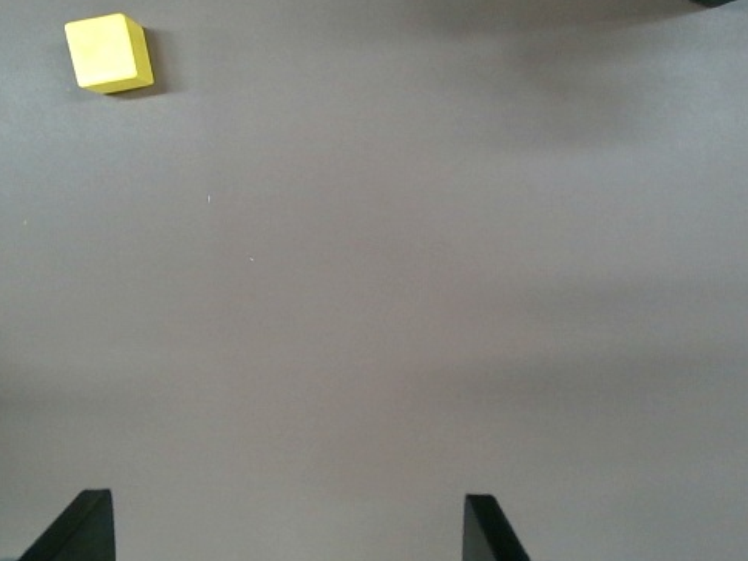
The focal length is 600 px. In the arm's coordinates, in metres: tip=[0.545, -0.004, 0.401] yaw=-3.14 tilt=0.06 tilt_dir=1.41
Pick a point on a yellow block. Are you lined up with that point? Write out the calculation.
Yellow block: at (108, 51)
Where the gripper would land: (322, 280)
Offset right in the picture ≈ -0.166 m
Offset up in the picture ≈ 0.193 m
Picture right, in the arm's axes = (cos(yaw), sin(yaw)) = (cos(-3.14), sin(-3.14)) = (-1.000, -0.002)
Picture up, in the arm's axes = (-sin(yaw), cos(yaw)) = (0.002, -1.000)
Move = offset right × picture right + offset up × picture up = -0.166 × (-1.000, -0.002) + 0.193 × (0.002, -1.000) = (0.166, -0.193) m
Goal = tip + move = (0.545, -0.004) + (0.166, -0.193) = (0.711, -0.197) m
Length of the move = √(0.166² + (-0.193)²) = 0.255 m
Lined up (within 0.02 m)? 0.255 ≥ 0.02, so no
